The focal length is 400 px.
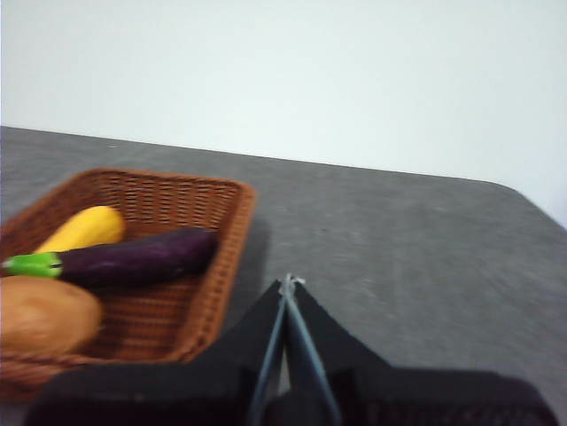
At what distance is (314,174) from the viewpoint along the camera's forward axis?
2.344ft

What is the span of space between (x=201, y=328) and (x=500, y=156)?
0.699m

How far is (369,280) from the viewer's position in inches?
16.81

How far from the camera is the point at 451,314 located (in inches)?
15.34

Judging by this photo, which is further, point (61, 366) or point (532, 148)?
point (532, 148)

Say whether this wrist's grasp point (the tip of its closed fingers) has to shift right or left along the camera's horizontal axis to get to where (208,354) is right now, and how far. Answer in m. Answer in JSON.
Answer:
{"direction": "left", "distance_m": 0.017}

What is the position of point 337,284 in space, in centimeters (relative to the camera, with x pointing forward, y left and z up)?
(41.4, -4.8, -7.5)

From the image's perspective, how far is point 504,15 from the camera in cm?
64.2

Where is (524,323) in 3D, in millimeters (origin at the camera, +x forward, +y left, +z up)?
(388, -227, -108)

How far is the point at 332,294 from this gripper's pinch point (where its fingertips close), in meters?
0.274

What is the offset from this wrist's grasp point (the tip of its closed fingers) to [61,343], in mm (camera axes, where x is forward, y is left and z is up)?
(109, 138, -54)

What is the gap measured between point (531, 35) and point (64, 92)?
81.2cm

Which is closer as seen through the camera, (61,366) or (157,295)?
(61,366)

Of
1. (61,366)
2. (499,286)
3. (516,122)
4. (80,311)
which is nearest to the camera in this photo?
(61,366)

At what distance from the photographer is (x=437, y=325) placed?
37.2 cm

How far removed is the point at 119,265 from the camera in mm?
312

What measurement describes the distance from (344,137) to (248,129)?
0.591 ft

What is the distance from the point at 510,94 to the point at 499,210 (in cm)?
21.3

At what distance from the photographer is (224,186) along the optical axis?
1.495 feet

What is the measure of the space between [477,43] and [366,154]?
0.840ft

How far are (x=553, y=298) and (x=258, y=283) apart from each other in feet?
1.044

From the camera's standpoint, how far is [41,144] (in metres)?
0.695

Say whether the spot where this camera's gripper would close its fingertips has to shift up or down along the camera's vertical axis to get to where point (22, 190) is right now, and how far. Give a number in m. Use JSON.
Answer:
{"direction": "up", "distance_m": 0.054}

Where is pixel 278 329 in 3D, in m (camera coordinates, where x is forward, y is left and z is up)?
(0.101, 0.003, -0.030)

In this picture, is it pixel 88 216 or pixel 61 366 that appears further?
pixel 88 216

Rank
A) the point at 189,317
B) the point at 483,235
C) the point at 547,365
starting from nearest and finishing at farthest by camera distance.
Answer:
the point at 189,317 → the point at 547,365 → the point at 483,235

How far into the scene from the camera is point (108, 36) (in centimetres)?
68.4
